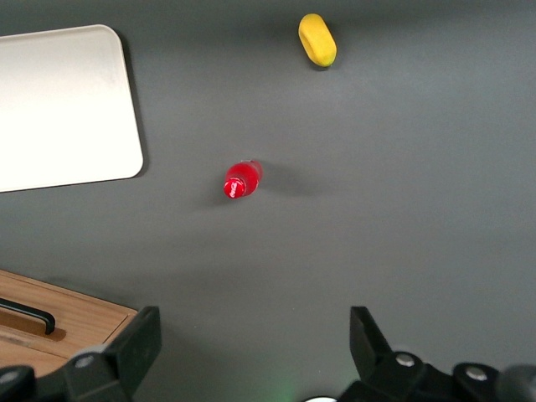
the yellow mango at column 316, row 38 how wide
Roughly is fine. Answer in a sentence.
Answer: The real-world width of the yellow mango at column 316, row 38 is close to 48 mm.
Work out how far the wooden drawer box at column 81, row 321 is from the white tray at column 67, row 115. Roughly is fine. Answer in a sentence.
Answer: The white tray at column 67, row 115 lies at a distance from the wooden drawer box at column 81, row 321 of about 388 mm.
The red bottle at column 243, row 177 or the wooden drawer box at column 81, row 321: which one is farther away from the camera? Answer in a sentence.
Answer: Comparing how far the red bottle at column 243, row 177 and the wooden drawer box at column 81, row 321 are from the camera, the farther is the wooden drawer box.
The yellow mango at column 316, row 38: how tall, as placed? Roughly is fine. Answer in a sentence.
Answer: In this pose, the height of the yellow mango at column 316, row 38 is 57 mm.
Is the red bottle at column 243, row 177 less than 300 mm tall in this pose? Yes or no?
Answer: yes
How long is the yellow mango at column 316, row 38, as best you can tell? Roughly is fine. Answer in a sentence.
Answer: A ruler laid along the yellow mango at column 316, row 38 would read about 86 mm.
